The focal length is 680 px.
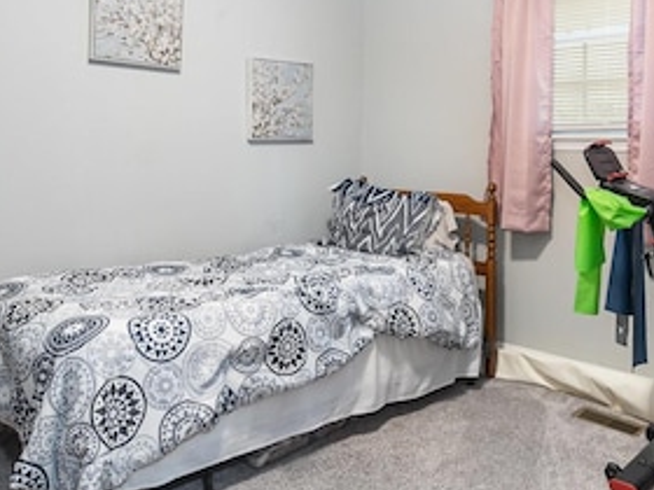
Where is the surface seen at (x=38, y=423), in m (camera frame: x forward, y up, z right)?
(2.11, -0.49, -0.80)

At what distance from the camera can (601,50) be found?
3003mm

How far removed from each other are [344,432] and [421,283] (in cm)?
69

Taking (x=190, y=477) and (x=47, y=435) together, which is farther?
(x=190, y=477)

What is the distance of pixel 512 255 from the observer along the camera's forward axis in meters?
3.48

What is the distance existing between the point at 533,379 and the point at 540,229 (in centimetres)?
76

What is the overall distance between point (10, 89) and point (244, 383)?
156 centimetres

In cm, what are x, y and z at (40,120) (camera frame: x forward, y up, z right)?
(295, 54, -120)

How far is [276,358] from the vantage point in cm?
251

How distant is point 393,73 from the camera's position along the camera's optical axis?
12.8 ft

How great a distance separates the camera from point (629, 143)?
284 centimetres

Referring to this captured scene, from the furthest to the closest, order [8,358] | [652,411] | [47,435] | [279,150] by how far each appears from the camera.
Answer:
[279,150] → [652,411] → [8,358] → [47,435]

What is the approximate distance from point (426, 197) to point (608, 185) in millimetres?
1127

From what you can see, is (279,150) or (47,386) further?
(279,150)

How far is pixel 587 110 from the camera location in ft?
10.2

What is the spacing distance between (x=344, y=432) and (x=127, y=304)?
42.0 inches

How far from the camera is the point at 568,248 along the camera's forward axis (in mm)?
3256

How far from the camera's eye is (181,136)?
132 inches

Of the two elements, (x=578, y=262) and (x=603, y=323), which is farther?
(x=603, y=323)

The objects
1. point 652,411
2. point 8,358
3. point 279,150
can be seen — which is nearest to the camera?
point 8,358

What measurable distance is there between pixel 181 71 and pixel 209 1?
0.40 meters

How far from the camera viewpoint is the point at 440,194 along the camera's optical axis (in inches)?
143

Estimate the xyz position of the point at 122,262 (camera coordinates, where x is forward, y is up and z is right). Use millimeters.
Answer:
(3249, -58, -918)
